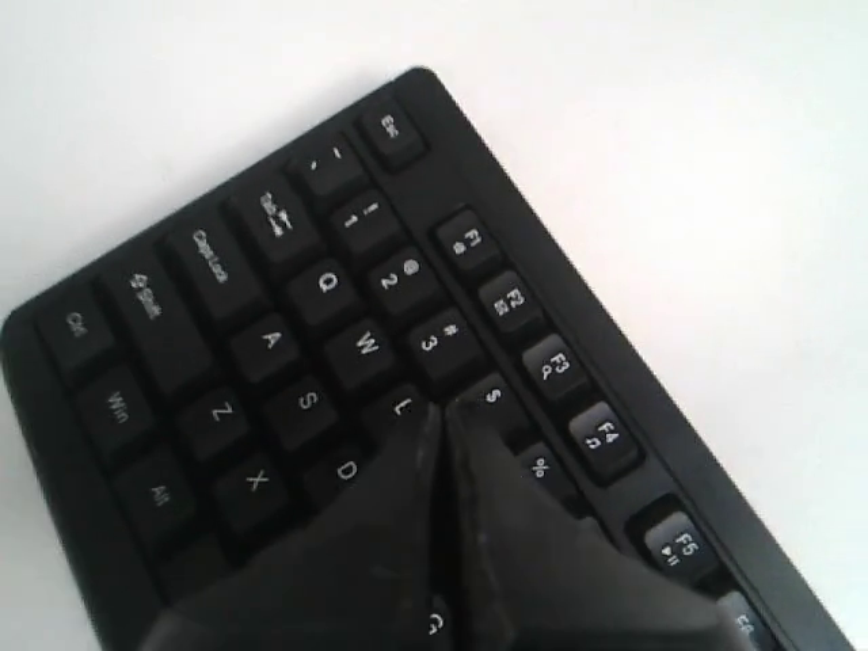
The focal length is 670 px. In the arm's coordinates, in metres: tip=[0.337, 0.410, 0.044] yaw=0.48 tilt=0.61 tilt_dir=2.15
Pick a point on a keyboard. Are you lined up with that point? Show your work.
Keyboard: pixel (209, 383)
Going straight down, the gripper lands at: (449, 480)
Offset right in the image ≈ -0.060 m
Offset up in the image ≈ 0.022 m
Image right, in the arm's axes = (cos(yaw), sin(yaw)) = (cos(0.48), sin(0.48)) = (0.887, 0.462)
Image up, in the arm's axes = (-sin(yaw), cos(yaw)) = (-0.462, 0.887)
Move = offset right * image right + offset up * image up = -0.060 * (0.887, 0.462) + 0.022 * (-0.462, 0.887) = (-0.063, -0.008) m
Goal = tip + move = (0.337, 0.410) + (-0.063, -0.008) = (0.274, 0.402) m
Distance to move = sqrt((-0.063)^2 + (-0.008)^2) = 0.064 m
Lined up (within 0.02 m)? 0.064 >= 0.02, so no
